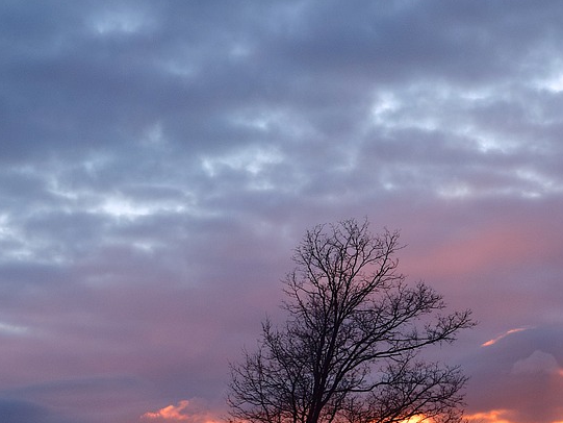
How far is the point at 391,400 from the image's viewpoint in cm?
3194

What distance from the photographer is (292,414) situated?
32247 mm

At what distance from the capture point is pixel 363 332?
33092 millimetres

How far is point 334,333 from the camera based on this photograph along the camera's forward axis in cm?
3320

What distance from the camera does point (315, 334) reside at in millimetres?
33213
